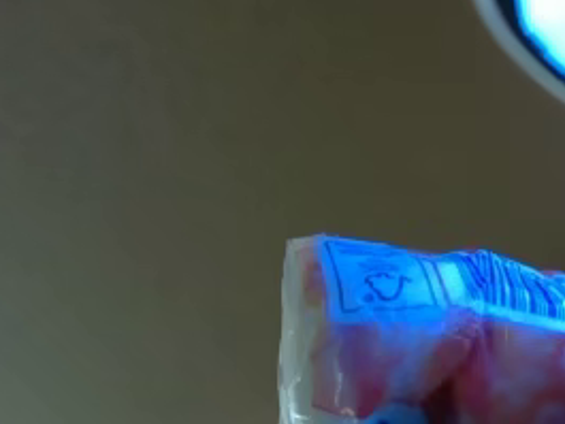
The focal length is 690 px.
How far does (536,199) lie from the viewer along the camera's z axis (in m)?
0.414

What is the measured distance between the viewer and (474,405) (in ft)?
0.298

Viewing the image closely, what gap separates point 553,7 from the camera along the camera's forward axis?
4.09 inches

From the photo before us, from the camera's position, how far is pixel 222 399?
465 mm
